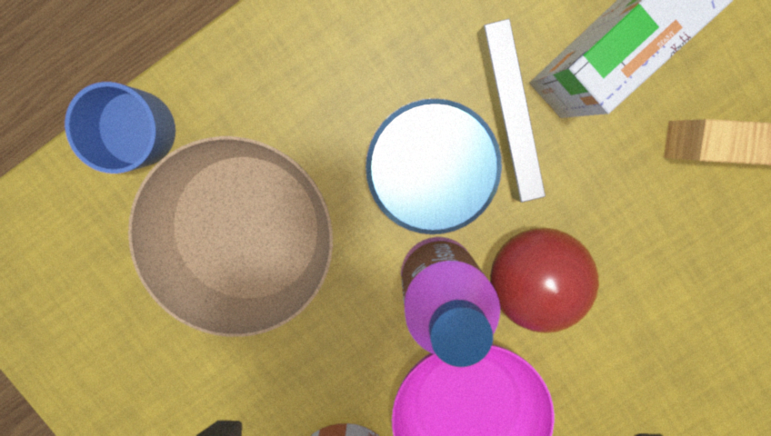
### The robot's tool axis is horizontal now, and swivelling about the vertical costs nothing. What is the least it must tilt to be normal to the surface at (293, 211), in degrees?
90

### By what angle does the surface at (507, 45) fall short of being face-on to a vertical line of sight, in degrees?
0

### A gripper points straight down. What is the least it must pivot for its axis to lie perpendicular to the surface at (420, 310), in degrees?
62

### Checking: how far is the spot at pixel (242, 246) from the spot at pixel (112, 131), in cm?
11

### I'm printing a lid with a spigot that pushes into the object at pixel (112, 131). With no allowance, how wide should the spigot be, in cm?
5

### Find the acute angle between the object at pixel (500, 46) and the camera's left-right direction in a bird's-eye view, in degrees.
76

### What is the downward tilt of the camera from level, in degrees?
81

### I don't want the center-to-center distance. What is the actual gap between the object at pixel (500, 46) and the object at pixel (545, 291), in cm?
2

